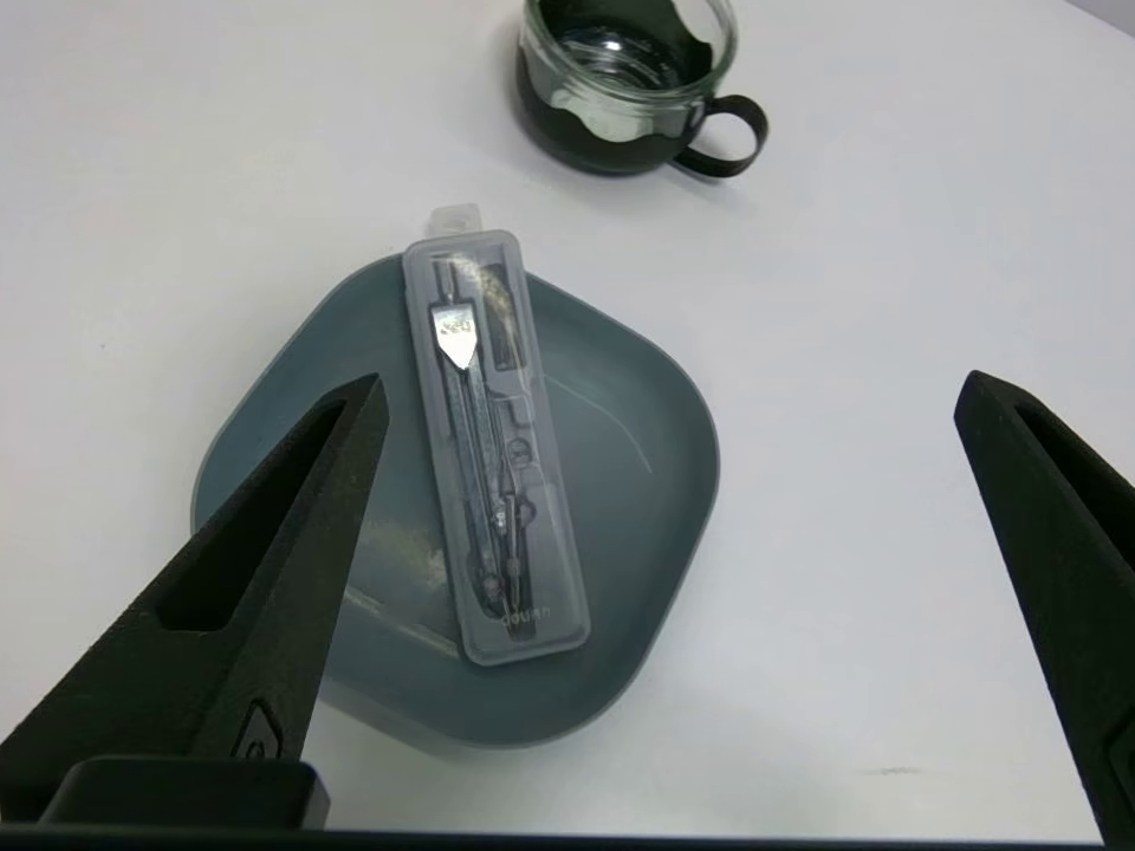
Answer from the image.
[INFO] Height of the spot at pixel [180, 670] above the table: 6.2 in
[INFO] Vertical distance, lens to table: 9.3 in
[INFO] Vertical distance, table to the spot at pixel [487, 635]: 0.6 in
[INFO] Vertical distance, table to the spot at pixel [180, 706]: 6.3 in
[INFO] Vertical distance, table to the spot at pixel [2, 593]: 0.0 in
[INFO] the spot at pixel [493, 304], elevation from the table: 1.3 in
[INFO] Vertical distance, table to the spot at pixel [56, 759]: 6.4 in
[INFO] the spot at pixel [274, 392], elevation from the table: 0.7 in
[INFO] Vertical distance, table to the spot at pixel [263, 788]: 6.7 in
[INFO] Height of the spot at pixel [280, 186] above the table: 0.0 in
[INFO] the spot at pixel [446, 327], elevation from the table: 1.2 in
